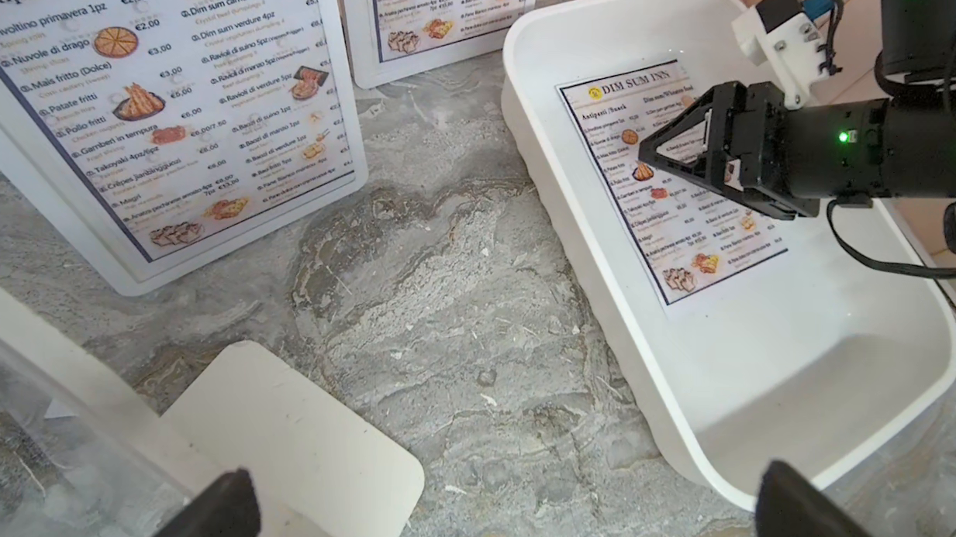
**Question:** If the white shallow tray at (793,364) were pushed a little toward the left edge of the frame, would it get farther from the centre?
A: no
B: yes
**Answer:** A: no

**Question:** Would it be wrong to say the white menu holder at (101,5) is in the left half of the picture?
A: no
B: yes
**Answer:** A: no

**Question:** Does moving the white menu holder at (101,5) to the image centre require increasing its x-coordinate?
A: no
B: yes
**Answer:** B: yes

